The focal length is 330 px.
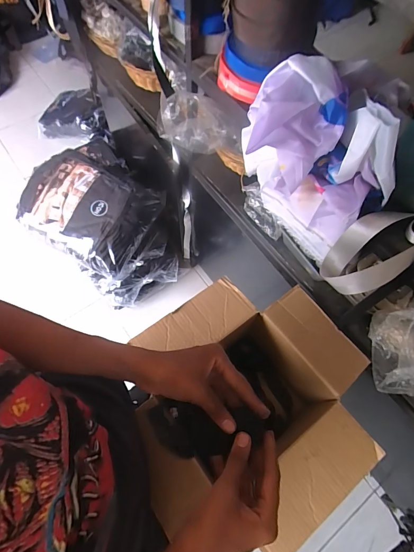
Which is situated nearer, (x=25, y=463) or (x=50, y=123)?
(x=25, y=463)

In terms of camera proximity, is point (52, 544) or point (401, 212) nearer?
point (52, 544)

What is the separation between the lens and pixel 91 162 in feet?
3.42

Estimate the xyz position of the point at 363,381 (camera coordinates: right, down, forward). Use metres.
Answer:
(0.488, 0.330, 1.019)

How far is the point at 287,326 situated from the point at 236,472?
1.289 ft

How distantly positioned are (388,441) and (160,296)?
38.23 inches

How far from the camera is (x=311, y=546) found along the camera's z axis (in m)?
1.08

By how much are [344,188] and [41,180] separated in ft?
2.96

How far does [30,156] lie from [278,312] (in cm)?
169.3

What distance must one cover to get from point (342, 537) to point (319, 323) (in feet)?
2.88

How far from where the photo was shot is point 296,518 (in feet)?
1.78

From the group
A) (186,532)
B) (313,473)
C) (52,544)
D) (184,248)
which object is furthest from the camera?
(184,248)

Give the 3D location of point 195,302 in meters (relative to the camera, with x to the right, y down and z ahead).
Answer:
(-0.024, 0.057, 0.694)

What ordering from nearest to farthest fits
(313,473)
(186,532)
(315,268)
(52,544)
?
(52,544), (186,532), (313,473), (315,268)

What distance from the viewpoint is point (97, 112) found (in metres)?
1.49

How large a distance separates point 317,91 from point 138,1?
1.658 feet

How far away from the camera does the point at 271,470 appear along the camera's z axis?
33.8cm

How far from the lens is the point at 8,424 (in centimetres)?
27.4

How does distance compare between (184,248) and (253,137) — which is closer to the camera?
(253,137)

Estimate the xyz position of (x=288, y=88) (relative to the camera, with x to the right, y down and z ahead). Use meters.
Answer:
(0.120, -0.277, 0.483)

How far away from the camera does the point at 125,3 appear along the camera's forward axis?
28.49 inches

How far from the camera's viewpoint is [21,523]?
24.5 centimetres

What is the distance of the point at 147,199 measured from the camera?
1.02m
